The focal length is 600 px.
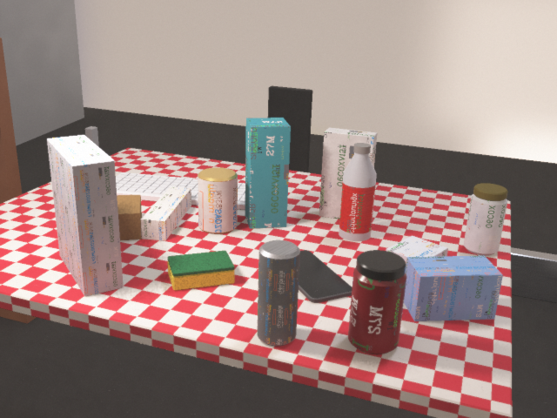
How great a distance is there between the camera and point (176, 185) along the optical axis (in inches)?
52.43

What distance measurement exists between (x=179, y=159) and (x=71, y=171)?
735 millimetres

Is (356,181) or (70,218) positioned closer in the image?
(70,218)

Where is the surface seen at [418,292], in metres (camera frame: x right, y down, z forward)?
(0.197, 0.117, 0.851)

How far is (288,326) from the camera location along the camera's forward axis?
789mm

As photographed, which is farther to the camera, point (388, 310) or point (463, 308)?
point (463, 308)

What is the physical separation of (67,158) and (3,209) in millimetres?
441

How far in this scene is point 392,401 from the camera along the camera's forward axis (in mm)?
735

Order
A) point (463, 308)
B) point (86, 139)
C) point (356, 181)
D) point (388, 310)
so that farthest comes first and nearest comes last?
point (356, 181)
point (86, 139)
point (463, 308)
point (388, 310)

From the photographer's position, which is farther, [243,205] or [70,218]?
[243,205]

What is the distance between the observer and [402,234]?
115.9cm

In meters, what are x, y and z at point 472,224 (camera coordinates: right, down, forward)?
(0.345, 0.027, 1.073)

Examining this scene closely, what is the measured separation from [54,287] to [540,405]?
6.074 ft

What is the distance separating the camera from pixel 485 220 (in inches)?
41.51

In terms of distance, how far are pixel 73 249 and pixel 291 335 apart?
1.198ft

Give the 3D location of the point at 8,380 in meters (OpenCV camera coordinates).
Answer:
(-0.975, 0.617, 2.174)

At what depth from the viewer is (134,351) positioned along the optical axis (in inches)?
92.98

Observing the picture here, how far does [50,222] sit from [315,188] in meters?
0.579

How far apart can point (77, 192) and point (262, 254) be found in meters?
0.286

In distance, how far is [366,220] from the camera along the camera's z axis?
111.3cm

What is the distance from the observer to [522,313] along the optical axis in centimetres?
272.3

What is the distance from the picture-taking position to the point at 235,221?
1.145 m

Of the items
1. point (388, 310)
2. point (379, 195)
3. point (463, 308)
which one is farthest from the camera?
point (379, 195)
